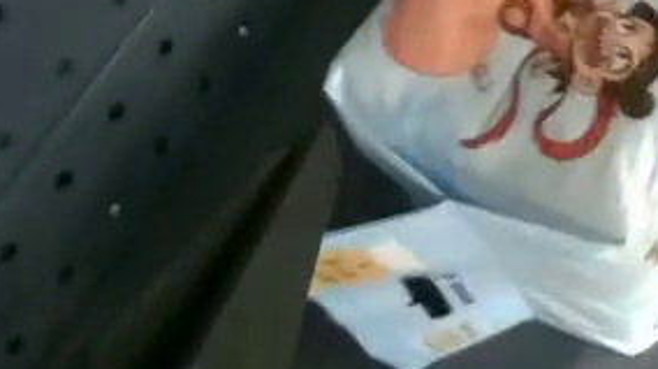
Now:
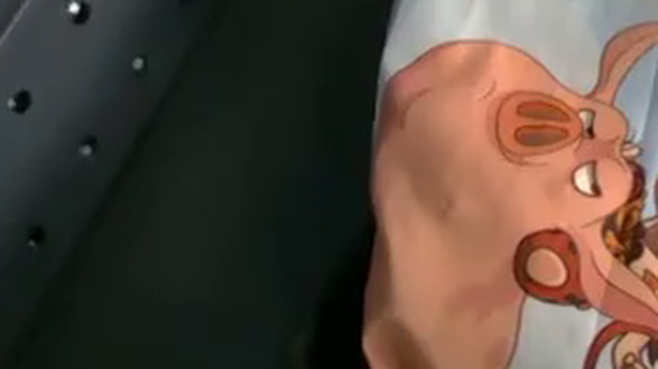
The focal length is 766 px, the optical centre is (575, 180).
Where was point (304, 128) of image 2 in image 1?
hidden
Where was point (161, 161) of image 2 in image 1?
[296, 37]
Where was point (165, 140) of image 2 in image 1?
[300, 23]
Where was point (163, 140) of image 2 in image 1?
[299, 23]
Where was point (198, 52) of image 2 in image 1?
out of view
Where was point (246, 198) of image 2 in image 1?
hidden
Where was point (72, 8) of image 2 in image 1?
out of view
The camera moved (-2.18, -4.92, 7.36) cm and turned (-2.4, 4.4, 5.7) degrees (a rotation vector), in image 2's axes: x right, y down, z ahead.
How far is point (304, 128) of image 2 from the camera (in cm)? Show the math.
In image 1: hidden, so can't triangulate
Estimated depth ≈ 21.1 cm
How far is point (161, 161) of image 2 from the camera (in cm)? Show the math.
In image 1: (296, 37)
Lens distortion: small
Corrected for the turn = (296, 37) rotated by (2.4, -4.4, -5.7) degrees = (210, 31)
Shift in y = 31 - 161 = -130 px
Pixels from centre = 31 - 180 = -149 px
Depth = (focal length × move down - pixels from centre × move ahead) / shift = (766 × (-4.92) - (-149) × 7.36) / (-130) = (-3768.72 - (-1096.64)) / (-130) = -2672.08 / (-130) = 20.6 cm
